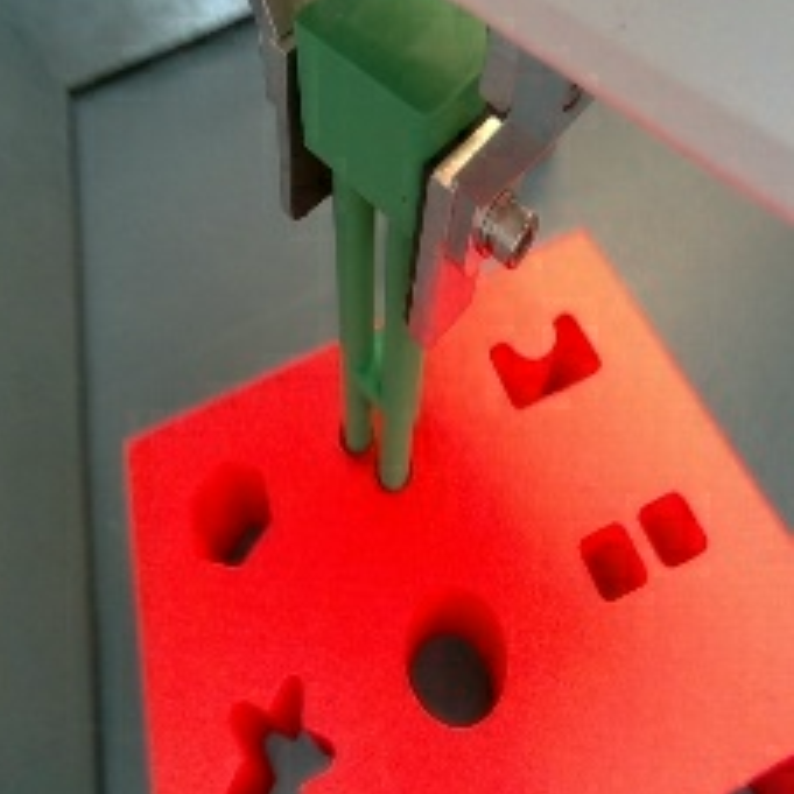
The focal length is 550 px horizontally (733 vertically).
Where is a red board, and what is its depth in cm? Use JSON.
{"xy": [571, 508], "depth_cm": 20.6}
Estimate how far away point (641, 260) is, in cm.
31.6
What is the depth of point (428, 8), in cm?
12.0
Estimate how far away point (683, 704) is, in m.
0.173
